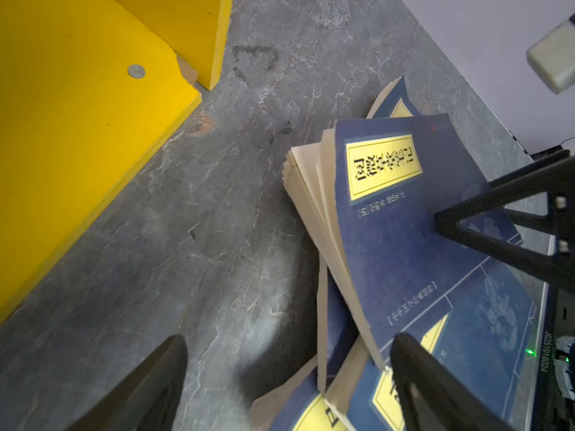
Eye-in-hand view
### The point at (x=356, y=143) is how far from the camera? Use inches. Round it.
6 in

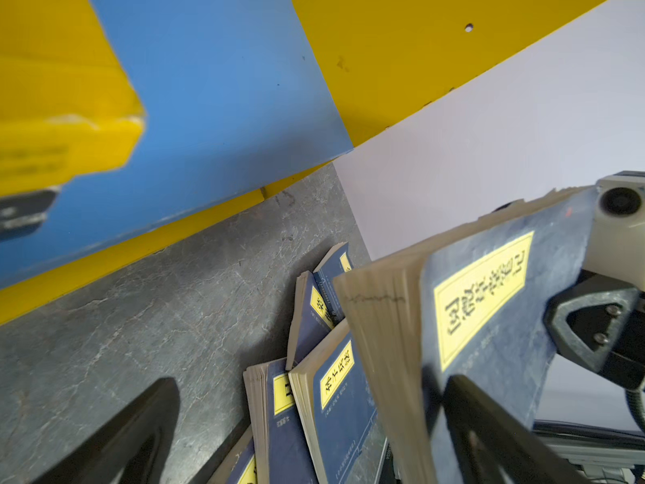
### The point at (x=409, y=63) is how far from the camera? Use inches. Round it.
10 in

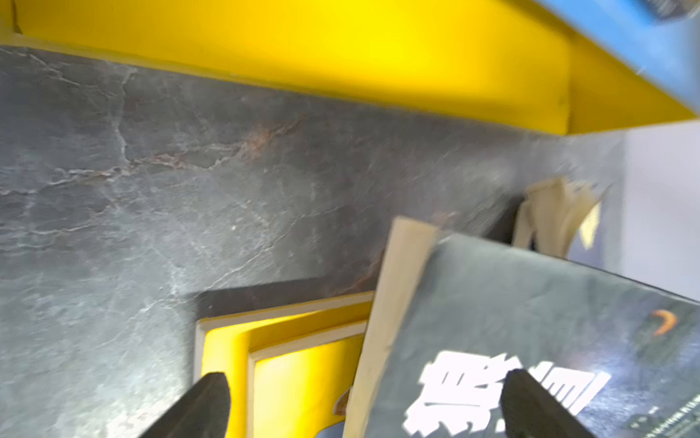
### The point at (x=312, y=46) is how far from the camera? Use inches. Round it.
7 in

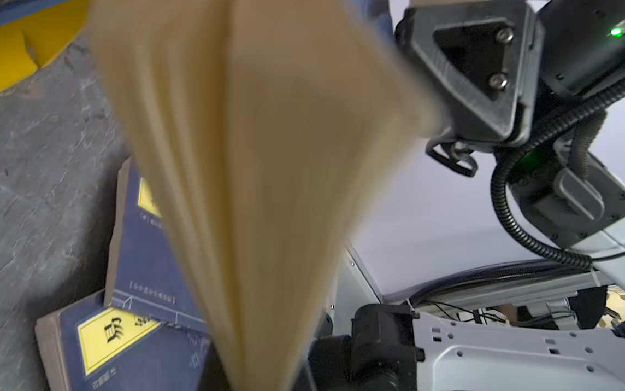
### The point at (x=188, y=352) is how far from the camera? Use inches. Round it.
13 in

